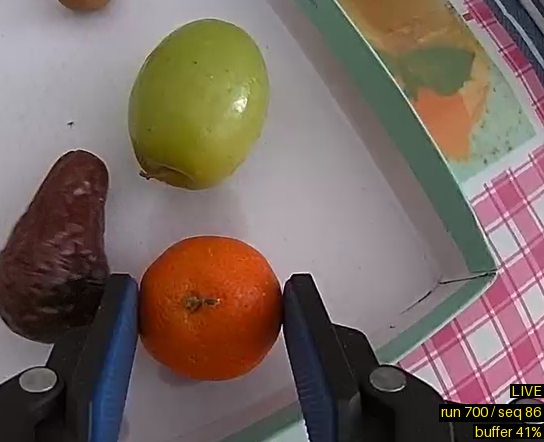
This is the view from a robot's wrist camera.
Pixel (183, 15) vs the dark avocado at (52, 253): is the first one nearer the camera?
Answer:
No.
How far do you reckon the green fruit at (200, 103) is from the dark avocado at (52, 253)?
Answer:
53 millimetres.
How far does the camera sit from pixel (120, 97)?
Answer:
152 millimetres.
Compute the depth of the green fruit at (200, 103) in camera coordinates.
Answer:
119 millimetres.
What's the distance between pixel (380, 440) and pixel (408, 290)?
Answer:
85 millimetres.
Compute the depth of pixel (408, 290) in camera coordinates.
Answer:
155 millimetres.
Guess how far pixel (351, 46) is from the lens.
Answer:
143 millimetres.
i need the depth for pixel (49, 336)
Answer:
115 millimetres.
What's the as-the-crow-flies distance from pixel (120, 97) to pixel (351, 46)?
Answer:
77 millimetres.
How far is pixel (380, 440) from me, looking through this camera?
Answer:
75 millimetres.
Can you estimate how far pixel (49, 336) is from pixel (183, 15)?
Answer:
116 millimetres.
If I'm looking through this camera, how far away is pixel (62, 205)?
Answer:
120 millimetres.
